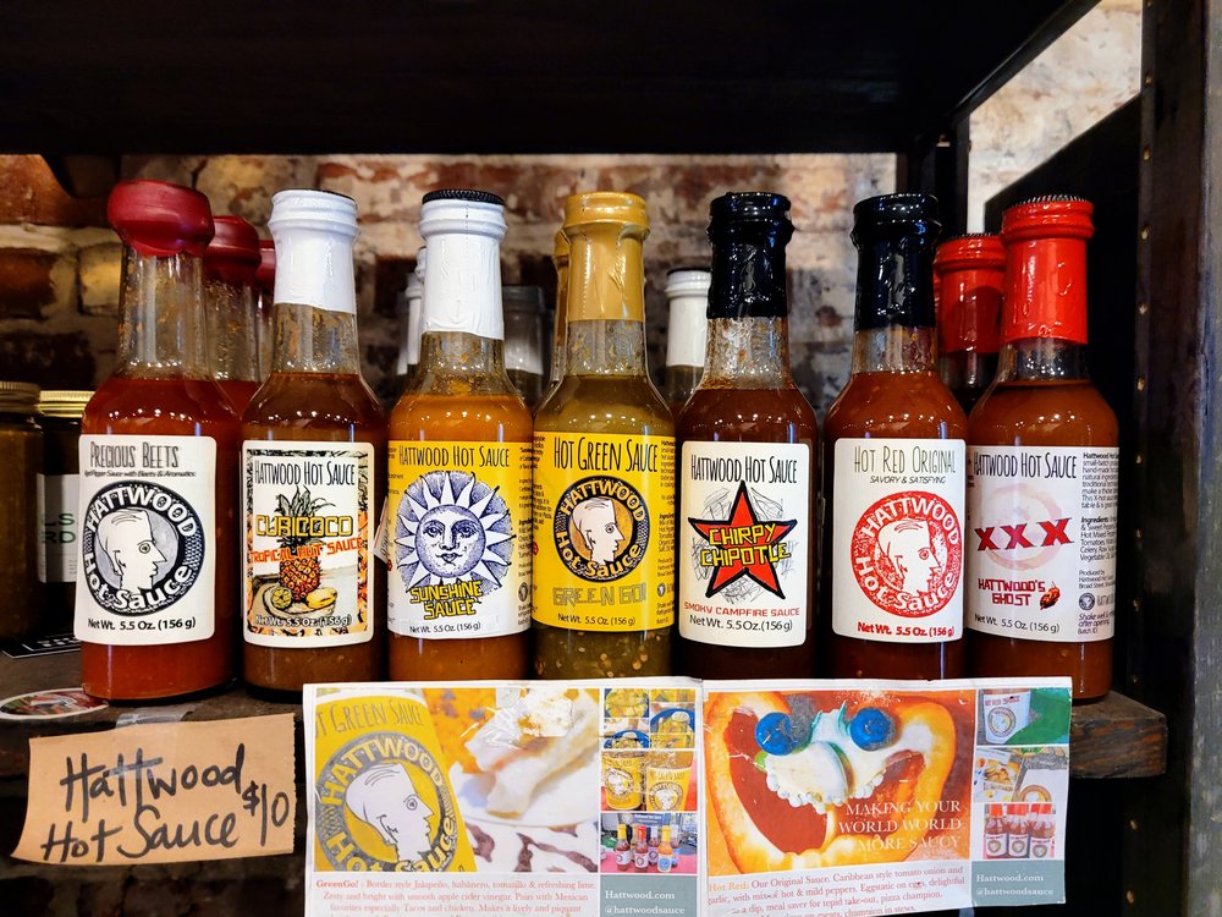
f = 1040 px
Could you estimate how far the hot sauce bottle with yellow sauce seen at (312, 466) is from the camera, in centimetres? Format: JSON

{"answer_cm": 34.8}

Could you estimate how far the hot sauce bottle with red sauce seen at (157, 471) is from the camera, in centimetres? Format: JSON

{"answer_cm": 34.6}

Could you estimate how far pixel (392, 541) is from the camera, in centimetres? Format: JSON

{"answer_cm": 35.7}

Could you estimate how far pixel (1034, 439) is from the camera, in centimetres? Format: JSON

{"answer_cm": 35.6}

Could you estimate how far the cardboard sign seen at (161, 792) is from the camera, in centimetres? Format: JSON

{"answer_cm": 34.1}

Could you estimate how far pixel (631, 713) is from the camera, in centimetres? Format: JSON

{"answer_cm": 34.6}

